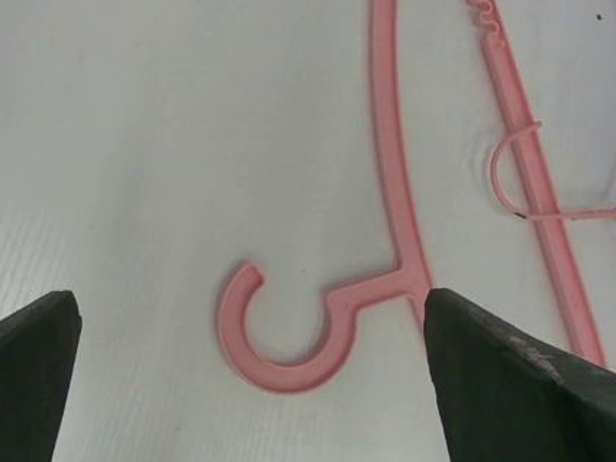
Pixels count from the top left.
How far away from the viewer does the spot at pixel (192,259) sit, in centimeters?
33.7 cm.
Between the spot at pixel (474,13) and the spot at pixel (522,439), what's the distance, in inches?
14.5 in.
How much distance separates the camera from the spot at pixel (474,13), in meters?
0.414 m.
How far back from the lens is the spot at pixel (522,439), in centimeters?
9.8 cm.
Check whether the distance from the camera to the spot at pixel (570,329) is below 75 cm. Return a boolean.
True
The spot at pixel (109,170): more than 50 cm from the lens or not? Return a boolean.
False
